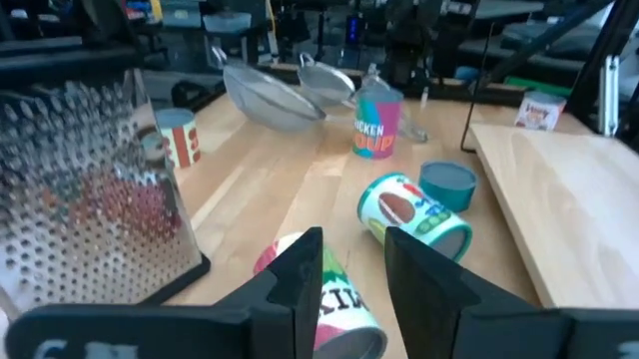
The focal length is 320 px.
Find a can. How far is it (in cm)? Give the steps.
Position in the image: (395, 204)
Opposite edges: (367, 189), (459, 259)
Size in pixels = √((459 − 367)² + (259 − 189)²) = 116 px
Actual size ≈ 10.3 cm
Depth = focal length × actual size ÷ size in pixels = 320 × 10.3 ÷ 116 = 28.4 cm
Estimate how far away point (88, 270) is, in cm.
20.2
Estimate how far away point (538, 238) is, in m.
0.263
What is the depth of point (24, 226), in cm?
16.7
